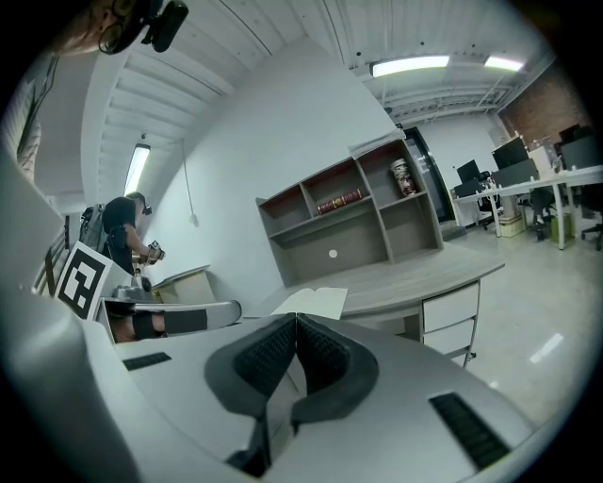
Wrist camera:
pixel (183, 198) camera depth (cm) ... 122.7
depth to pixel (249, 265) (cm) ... 97.9
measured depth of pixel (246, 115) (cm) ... 88.0
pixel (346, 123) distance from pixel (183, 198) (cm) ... 162.1
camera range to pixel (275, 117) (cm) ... 79.1
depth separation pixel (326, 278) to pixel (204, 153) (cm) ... 42.2
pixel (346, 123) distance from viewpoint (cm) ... 63.2
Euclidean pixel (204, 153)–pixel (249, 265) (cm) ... 115.3
